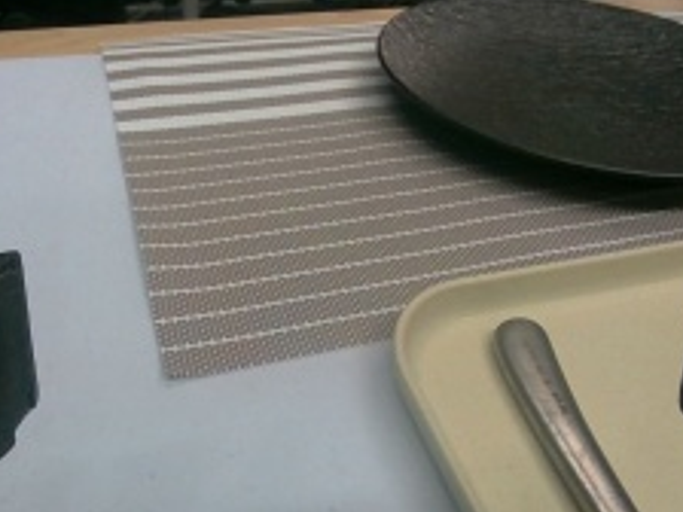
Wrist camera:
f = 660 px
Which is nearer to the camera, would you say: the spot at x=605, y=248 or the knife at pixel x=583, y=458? the knife at pixel x=583, y=458
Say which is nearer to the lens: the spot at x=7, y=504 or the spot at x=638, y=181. the spot at x=7, y=504
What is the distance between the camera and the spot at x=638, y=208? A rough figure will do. roughly 29cm
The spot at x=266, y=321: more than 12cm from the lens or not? yes
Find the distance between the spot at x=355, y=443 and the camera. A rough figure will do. roughly 18cm
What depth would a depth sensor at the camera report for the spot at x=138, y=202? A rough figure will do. roughly 26cm
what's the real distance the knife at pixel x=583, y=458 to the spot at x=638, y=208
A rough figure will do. roughly 14cm
